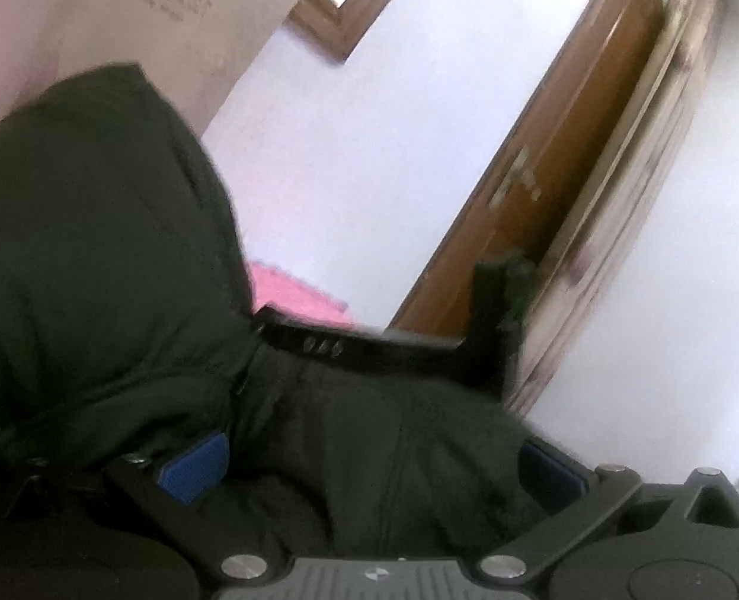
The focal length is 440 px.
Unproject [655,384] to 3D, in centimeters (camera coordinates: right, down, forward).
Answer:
(105.0, 29.0, 135.1)

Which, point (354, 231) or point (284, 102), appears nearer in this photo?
point (284, 102)

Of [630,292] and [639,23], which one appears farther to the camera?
[630,292]

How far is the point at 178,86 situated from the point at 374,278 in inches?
22.01

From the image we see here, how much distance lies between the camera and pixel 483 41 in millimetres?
731

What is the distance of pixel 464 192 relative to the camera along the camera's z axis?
3.107 ft

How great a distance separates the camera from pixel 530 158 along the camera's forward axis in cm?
103.3

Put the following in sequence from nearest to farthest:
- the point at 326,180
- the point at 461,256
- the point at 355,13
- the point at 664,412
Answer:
the point at 355,13 < the point at 326,180 < the point at 461,256 < the point at 664,412

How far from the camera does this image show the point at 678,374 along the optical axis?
1.31 m

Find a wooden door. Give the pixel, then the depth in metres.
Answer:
[558, 175], 1.167 metres

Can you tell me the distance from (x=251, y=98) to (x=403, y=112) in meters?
0.29

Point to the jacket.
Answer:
[72,247]

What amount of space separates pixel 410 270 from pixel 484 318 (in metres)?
0.73

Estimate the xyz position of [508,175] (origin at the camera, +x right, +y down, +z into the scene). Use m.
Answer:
(0.332, -0.305, 0.999)

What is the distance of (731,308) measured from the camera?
48.93 inches

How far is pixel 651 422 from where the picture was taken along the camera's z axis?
1.34 m

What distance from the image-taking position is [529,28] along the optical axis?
78.6 centimetres

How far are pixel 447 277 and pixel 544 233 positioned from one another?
0.43m

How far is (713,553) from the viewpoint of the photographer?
4.6 cm
